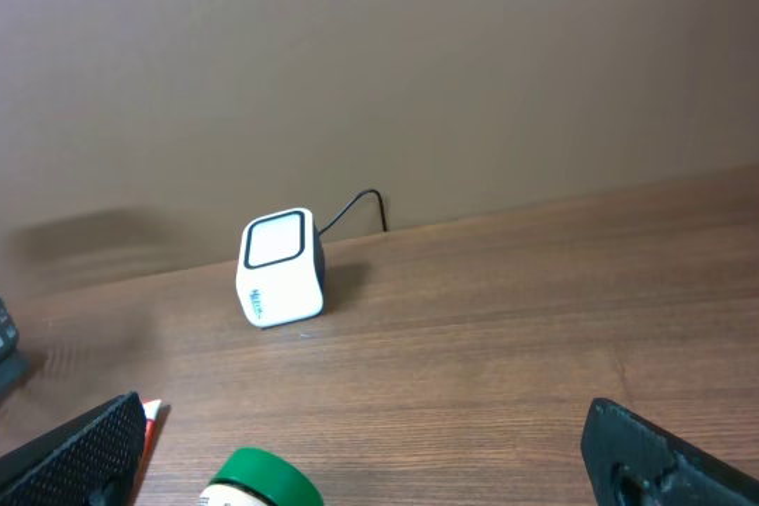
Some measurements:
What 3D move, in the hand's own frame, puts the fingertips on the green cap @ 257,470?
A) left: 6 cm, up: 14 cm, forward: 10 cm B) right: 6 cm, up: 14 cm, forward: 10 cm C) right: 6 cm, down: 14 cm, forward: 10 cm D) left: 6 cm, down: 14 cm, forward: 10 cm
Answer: D
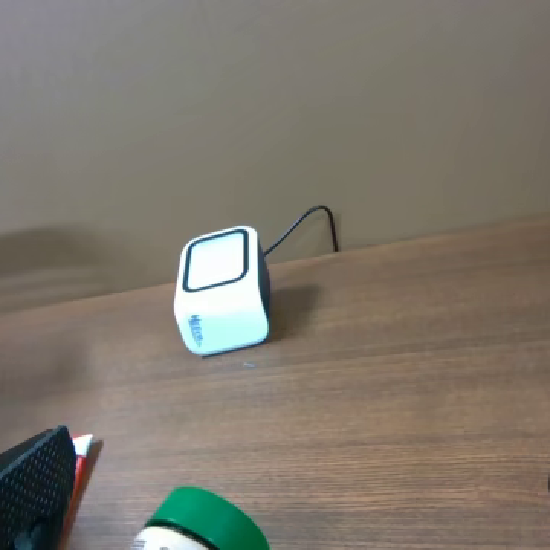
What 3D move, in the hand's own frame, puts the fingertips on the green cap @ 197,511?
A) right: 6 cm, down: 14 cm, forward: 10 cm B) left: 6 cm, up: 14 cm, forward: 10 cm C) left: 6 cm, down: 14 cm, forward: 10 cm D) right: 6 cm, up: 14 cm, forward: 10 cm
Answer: C
